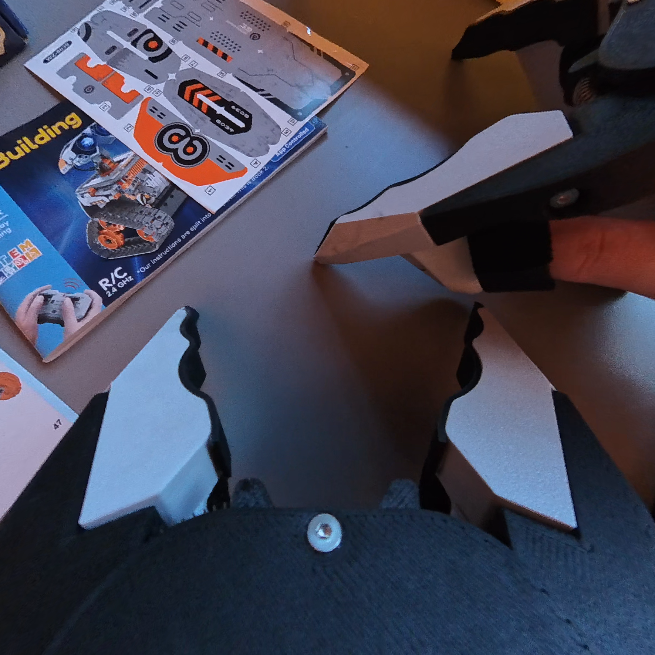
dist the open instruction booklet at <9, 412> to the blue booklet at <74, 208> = 10cm
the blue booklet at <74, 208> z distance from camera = 16cm
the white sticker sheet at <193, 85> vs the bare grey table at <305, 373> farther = The white sticker sheet
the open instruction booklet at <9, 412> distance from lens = 14cm
